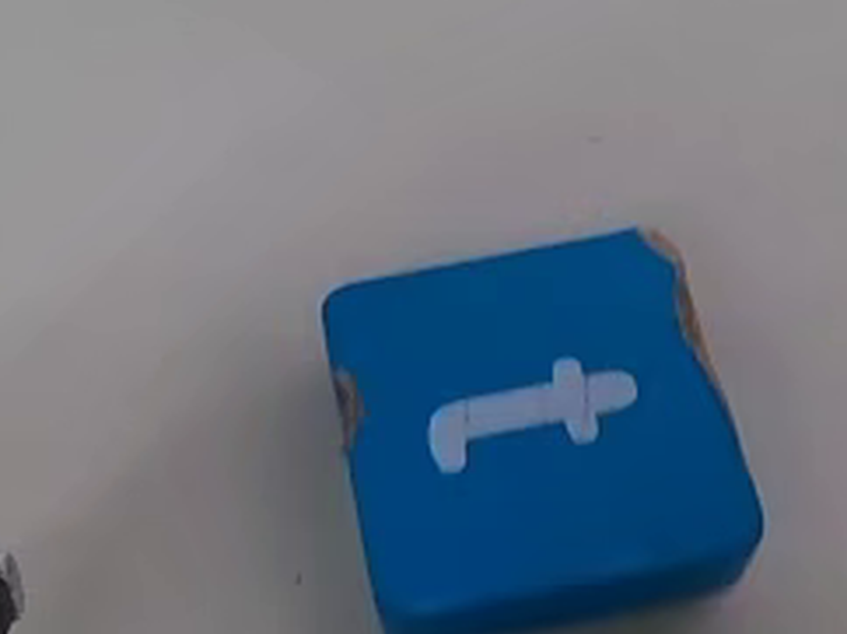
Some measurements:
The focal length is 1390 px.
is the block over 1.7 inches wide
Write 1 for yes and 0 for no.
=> 0
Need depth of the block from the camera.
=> Roughly 4.2 inches from the viewpoint.
